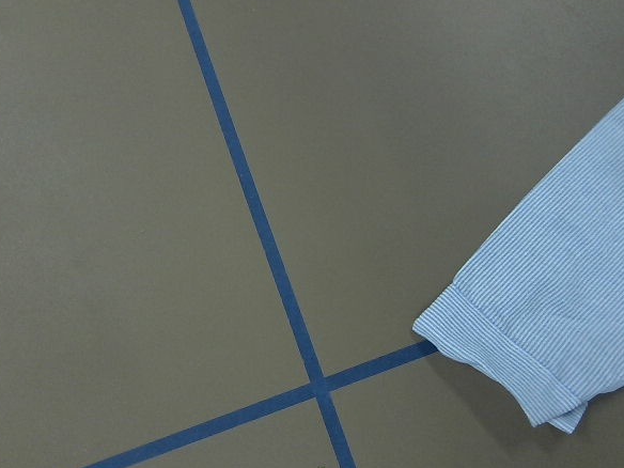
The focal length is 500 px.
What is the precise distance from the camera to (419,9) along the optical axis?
397 mm

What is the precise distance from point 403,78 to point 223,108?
5.55 inches

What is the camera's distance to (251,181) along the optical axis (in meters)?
0.376

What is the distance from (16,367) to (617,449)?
41.4cm

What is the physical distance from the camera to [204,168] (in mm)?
381

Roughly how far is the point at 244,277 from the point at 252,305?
0.070ft

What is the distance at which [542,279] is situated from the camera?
0.339m

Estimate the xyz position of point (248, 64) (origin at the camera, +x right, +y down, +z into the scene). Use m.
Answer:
(-0.051, -0.135, 0.398)

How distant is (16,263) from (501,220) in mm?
361

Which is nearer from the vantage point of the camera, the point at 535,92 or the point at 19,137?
the point at 535,92

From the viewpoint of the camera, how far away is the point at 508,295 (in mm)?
337

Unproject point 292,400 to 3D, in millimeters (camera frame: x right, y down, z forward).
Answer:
(-14, 114, 338)

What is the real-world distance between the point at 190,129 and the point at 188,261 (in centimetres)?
10.4

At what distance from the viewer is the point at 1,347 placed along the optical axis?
36.1 cm

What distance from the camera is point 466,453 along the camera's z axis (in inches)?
12.68

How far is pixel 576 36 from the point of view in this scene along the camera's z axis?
381 millimetres

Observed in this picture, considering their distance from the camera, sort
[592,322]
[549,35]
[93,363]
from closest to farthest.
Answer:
[592,322] → [93,363] → [549,35]

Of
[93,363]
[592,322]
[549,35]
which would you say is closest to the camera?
[592,322]

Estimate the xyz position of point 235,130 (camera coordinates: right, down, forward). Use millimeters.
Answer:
(-59, -80, 386)

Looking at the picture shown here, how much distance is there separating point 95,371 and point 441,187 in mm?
282

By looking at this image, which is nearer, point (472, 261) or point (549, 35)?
point (472, 261)

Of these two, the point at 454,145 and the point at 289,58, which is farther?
the point at 289,58

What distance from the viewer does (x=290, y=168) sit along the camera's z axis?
37.6cm
